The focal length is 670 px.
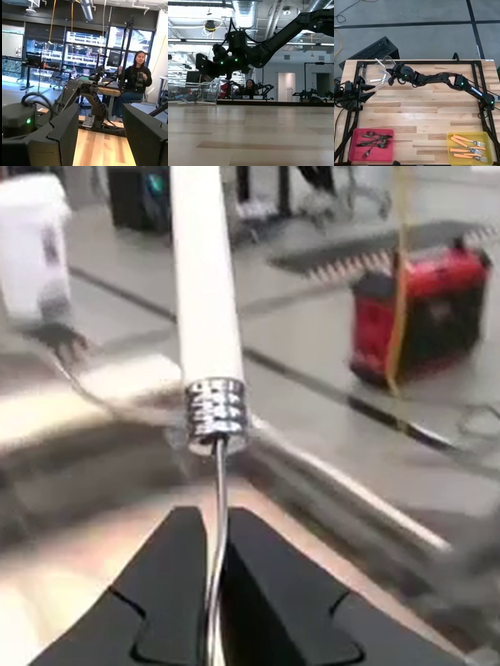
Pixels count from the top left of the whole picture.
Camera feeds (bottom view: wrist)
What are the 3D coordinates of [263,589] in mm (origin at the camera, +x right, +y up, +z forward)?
(1, -20, 76)

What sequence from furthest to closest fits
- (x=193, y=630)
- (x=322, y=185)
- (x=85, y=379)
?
1. (x=322, y=185)
2. (x=85, y=379)
3. (x=193, y=630)

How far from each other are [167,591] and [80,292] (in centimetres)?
353.1

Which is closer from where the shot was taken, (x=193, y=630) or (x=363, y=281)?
(x=193, y=630)

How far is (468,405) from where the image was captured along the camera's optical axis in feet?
7.26

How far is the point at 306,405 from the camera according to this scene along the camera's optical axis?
7.365 ft

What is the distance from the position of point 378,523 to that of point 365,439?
1.75 m

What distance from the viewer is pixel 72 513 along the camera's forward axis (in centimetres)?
32.1

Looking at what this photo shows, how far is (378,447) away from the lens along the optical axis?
1995 millimetres

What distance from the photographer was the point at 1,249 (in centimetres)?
299.3

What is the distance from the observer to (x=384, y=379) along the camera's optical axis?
231.4 cm

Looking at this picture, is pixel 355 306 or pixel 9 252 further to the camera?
pixel 9 252

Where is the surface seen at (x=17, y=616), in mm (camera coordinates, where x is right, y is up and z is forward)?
(-96, -82, 261)

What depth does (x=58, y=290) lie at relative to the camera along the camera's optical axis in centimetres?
317.5

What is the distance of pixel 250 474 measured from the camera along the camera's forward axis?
350 millimetres

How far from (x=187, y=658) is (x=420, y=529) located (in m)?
0.24

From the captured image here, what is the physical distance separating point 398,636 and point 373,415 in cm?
212.7
